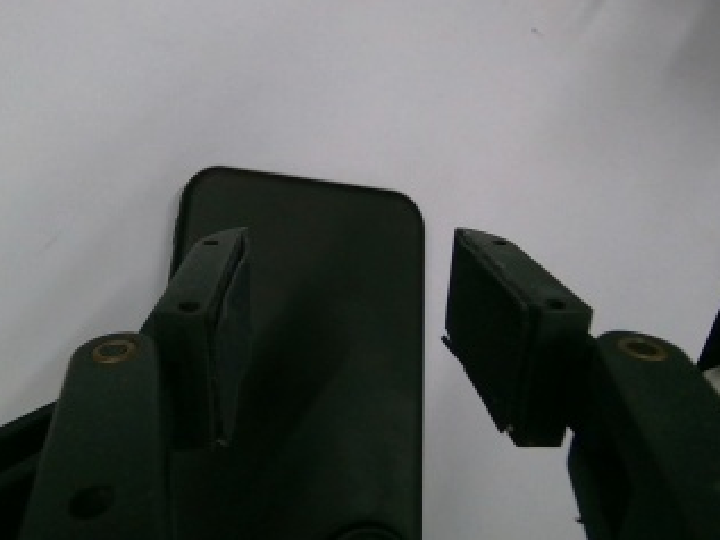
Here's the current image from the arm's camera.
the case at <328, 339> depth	14.9 centimeters
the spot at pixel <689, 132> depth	22.4 centimeters
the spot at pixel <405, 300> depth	16.0 centimeters
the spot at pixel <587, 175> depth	20.2 centimeters
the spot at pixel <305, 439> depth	13.9 centimeters
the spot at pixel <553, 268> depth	18.6 centimeters
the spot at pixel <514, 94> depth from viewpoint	20.3 centimeters
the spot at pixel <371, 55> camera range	18.9 centimeters
